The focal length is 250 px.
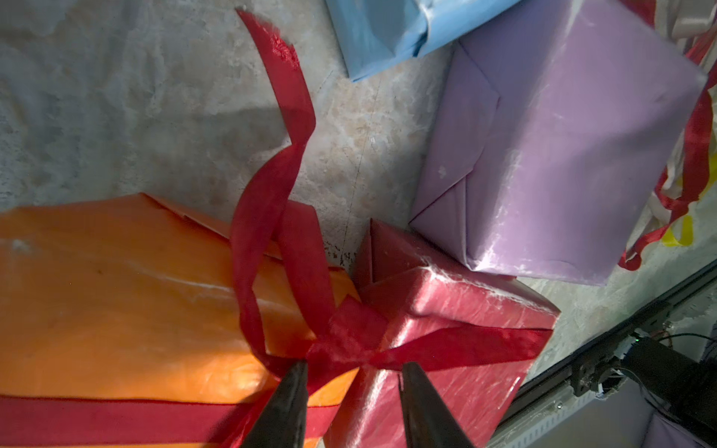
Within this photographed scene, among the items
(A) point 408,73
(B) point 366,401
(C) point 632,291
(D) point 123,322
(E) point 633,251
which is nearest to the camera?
(D) point 123,322

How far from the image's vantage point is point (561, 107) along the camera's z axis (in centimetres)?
12.2

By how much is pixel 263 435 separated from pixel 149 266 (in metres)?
0.063

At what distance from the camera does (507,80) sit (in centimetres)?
12.8

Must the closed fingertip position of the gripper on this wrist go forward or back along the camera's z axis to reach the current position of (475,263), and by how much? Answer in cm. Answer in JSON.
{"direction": "forward", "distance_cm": 4.4}

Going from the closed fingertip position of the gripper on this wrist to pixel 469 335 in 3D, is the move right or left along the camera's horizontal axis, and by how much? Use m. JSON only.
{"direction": "right", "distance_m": 0.068}

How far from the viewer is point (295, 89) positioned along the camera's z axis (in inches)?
6.02

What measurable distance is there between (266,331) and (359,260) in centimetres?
10.1

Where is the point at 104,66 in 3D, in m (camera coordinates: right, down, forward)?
(-0.125, -0.076, 0.126)

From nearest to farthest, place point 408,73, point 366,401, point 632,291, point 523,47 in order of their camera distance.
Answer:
point 523,47 < point 366,401 < point 408,73 < point 632,291

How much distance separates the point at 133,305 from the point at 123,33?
128 millimetres

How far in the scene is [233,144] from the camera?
0.502 feet

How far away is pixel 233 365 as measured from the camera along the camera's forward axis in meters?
0.097

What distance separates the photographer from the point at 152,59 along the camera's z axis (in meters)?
0.130

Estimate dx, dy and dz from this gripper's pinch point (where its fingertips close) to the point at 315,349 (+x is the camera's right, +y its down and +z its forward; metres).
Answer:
(-0.016, -0.004, 0.007)

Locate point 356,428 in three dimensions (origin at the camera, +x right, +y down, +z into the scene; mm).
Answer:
(2, 109, 147)

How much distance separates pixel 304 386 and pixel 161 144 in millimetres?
144

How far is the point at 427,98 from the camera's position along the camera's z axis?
18.1 cm

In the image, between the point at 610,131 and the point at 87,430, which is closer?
the point at 87,430

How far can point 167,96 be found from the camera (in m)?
0.137

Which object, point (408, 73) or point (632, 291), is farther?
point (632, 291)

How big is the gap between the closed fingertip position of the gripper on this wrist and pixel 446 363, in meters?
0.062

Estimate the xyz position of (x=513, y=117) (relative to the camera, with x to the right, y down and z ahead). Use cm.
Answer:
(7.9, -5.1, 12.4)

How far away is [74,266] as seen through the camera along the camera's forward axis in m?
0.078

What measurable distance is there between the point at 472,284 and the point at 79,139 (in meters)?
0.222

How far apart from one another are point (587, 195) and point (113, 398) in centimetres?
24.1

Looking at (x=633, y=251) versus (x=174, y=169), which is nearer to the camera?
(x=174, y=169)
